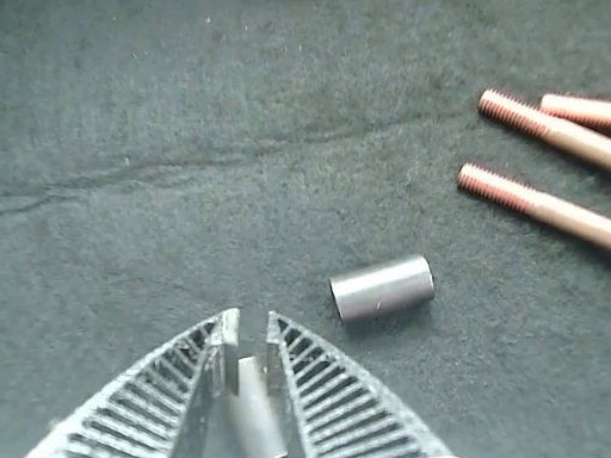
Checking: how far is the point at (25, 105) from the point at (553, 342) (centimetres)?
about 22.1 cm

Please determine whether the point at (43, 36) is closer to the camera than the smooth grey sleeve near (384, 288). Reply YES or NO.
NO

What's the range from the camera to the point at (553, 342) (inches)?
about 7.4 in

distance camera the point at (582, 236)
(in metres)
about 0.192 m

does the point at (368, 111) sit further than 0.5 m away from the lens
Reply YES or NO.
NO

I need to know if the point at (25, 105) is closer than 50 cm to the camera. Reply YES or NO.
YES

